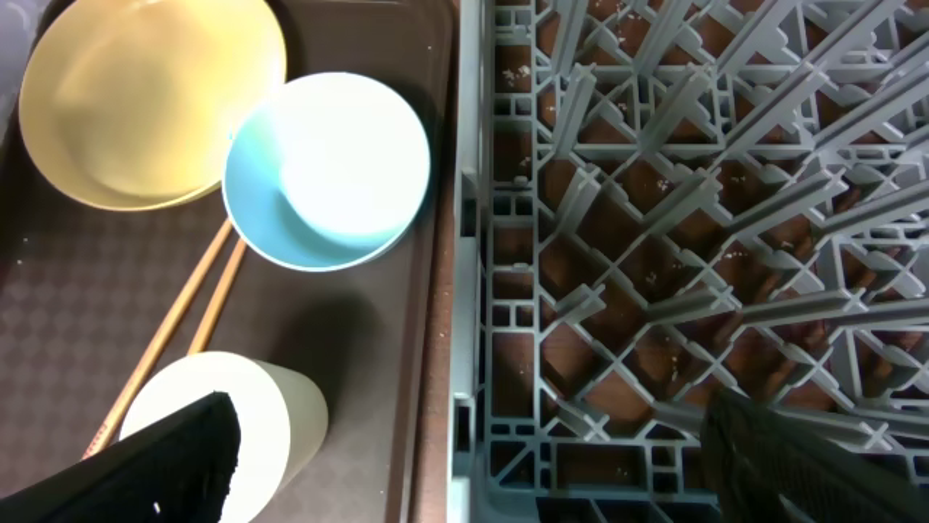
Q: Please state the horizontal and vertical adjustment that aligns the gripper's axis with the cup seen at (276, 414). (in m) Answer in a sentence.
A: The in-plane displacement from the gripper axis to the cup seen at (276, 414) amounts to 0.079 metres left and 0.072 metres down.
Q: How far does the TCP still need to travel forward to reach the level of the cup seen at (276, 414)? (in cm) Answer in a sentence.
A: The forward distance from the fingertips along the tool axis to the cup seen at (276, 414) is 8.2 centimetres.
